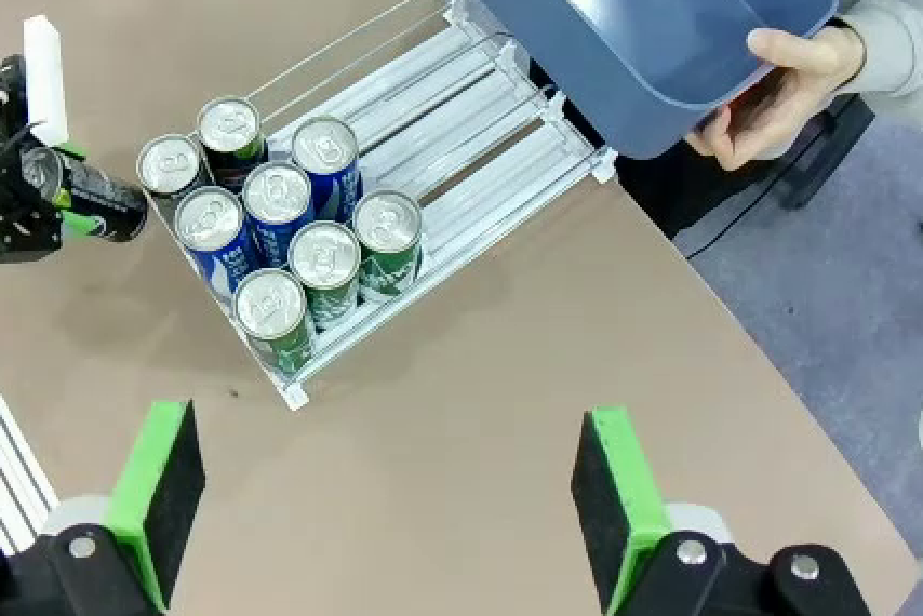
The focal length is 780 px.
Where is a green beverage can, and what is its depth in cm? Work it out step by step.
Position in the image: (325, 253)
Edge pixels: (301, 283), (359, 258)
Size in pixels = √((359 - 301)² + (283 - 258)²) = 63 px
Physical size ≈ 4.5 cm
Distance = focal length × physical size / size in pixels = 780 × 4.5 / 63 = 55.7 cm
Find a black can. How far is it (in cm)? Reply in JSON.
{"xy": [100, 206], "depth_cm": 56.6}
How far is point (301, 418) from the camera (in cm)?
64.8
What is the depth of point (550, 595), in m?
0.588
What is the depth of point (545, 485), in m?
0.625
